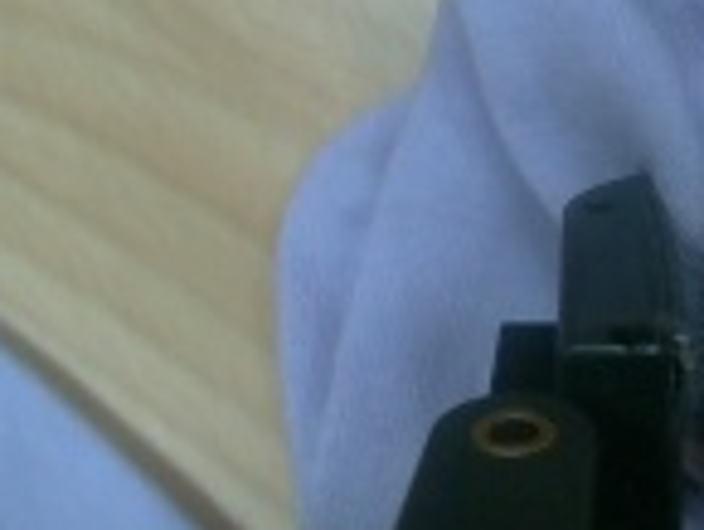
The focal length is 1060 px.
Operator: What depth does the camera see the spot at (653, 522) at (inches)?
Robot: 2.9 in
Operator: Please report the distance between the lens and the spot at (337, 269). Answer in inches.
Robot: 4.9 in
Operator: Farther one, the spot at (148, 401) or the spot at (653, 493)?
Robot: The spot at (148, 401)
